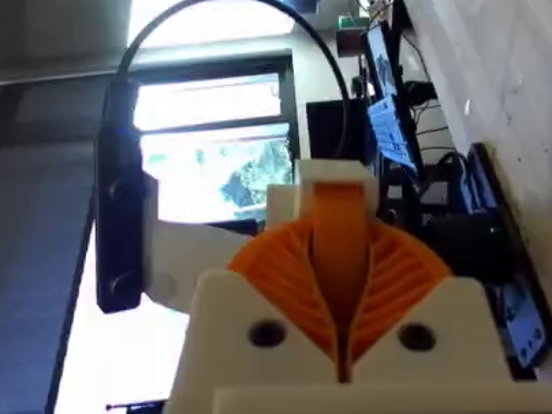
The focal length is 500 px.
Measure the straight-line distance from the point at (100, 217) to the point at (104, 257).
a) 2.5 cm b) 4.0 cm c) 6.5 cm d) 10.6 cm
Answer: a
Hey, which is nearer the camera, the point at (150, 297) or the point at (522, 350)?
a) the point at (522, 350) b) the point at (150, 297)
Answer: b
What's the depth of the point at (104, 257) in this frame?
a) 15.8 cm b) 31.4 cm
Answer: b
So how far away from us is the point at (104, 227) in this picture?
a) 30.9 cm b) 49.2 cm
Answer: a
